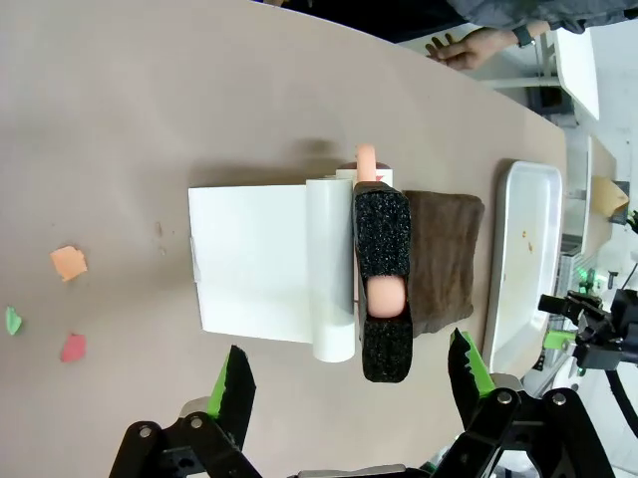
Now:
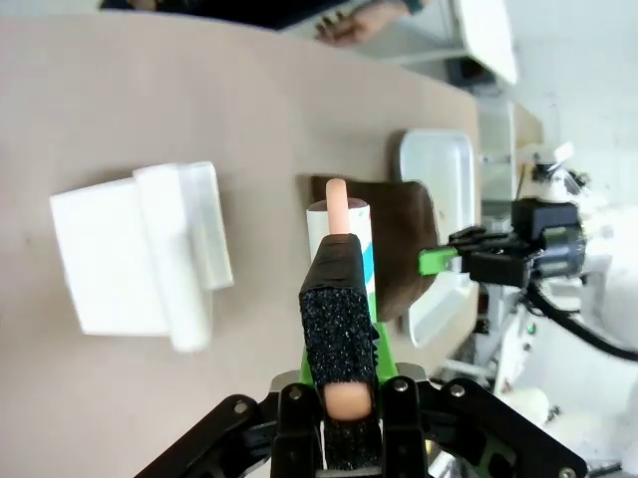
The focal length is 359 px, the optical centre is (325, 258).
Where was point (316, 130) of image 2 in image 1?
[438, 154]
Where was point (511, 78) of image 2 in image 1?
[595, 113]
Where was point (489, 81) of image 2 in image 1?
[568, 111]
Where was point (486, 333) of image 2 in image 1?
[540, 368]
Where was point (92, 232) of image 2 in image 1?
[239, 230]
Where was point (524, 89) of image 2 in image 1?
[601, 123]
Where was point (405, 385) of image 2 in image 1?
on the gripper
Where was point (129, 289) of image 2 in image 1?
[273, 293]
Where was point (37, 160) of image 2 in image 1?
[178, 146]
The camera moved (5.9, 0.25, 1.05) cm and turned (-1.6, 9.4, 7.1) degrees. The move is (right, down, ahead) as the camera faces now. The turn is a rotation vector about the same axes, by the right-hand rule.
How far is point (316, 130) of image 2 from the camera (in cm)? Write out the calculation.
Same point in image 1: (438, 154)
Lens distortion: too large to triangulate
Depth by eye: about 39.1 cm
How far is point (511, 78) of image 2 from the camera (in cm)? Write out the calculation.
Same point in image 1: (595, 113)
Lens distortion: too large to triangulate
Depth by eye: about 116.7 cm
